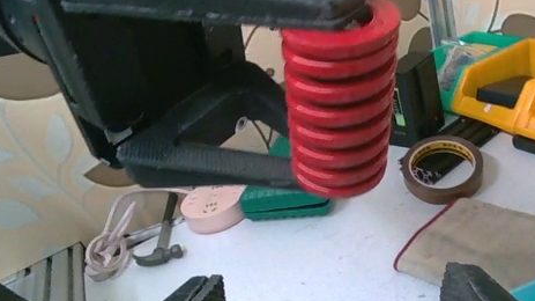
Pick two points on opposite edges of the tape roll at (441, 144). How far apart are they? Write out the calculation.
True size ≈ 9.5 cm
Edge pixels: (402, 170), (482, 170)
Size in the image = 482 − 402 = 80 px
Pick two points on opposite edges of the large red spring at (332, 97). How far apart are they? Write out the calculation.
True size ≈ 2.7 cm
Edge pixels: (287, 97), (392, 97)
Size in the image = 392 − 287 = 105 px
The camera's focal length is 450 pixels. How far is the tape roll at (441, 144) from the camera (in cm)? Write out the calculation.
Depth = focal length × true size ÷ size in the image = 450 × 9.5 ÷ 80 = 53.4 cm
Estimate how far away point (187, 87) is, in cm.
17.6
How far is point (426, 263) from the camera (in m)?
0.440
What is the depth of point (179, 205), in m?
0.680
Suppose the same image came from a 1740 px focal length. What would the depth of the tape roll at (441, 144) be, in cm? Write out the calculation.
Depth = focal length × true size ÷ size in the image = 1740 × 9.5 ÷ 80 = 206.6 cm
